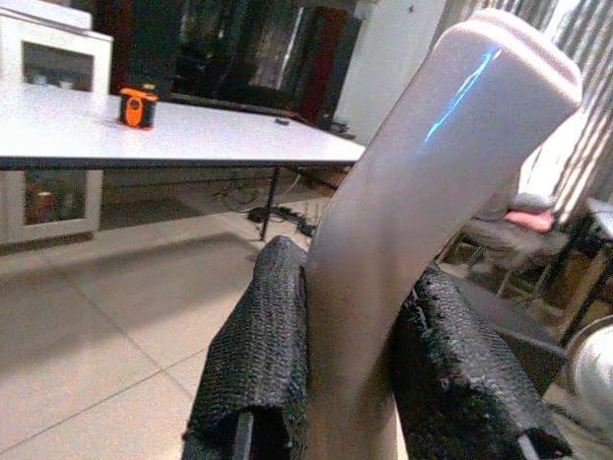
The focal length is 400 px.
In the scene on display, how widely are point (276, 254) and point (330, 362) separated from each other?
0.023 m

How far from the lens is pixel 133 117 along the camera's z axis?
0.902 m

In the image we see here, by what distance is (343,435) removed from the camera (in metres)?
0.079

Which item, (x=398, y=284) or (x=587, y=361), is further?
(x=587, y=361)

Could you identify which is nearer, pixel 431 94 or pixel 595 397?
pixel 431 94

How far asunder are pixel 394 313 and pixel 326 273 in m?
0.014

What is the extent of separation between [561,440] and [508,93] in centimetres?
5.1

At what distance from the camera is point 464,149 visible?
0.063 meters

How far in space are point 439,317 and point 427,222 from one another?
1.7cm

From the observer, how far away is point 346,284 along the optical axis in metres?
0.068

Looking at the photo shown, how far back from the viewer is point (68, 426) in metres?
0.894

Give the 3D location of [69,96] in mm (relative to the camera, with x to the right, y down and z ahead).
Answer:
(-614, -347, 1026)

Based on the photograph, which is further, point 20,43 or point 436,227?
point 20,43

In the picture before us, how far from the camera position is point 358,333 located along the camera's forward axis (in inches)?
2.74

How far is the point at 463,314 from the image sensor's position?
0.068 m

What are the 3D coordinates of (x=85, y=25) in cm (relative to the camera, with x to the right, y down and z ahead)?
(-69.8, -64.7, 125.0)

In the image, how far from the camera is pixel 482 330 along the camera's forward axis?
6.6 cm
